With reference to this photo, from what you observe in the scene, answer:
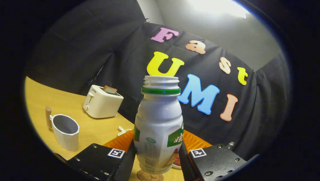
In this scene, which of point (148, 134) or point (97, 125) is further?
point (97, 125)

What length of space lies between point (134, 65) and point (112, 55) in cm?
41.0

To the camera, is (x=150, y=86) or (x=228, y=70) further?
(x=228, y=70)

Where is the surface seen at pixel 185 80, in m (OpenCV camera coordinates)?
(0.211, -0.090, 0.737)

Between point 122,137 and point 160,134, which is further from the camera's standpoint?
point 122,137

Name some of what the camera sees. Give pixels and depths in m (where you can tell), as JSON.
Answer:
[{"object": "orange ribbed mat", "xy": [193, 142], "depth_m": 0.087}, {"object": "cup", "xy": [66, 131]}, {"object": "wooden counter", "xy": [62, 100]}, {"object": "bottle", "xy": [158, 122], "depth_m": 0.075}, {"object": "cream toaster", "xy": [102, 101], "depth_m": 0.367}, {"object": "round coaster", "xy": [150, 177]}]

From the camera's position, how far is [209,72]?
0.739 meters

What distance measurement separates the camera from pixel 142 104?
3.37 inches

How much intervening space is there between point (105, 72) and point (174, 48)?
801 mm

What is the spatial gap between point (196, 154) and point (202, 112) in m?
0.691

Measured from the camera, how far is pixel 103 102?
0.372 m

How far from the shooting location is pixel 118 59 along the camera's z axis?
89.1 cm

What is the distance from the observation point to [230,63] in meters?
0.750

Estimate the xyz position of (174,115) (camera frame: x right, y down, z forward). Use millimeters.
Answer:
(14, 26, 80)

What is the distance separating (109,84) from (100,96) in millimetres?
537

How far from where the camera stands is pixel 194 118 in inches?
25.77

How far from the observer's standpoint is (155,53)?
85.2 cm

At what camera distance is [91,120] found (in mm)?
326
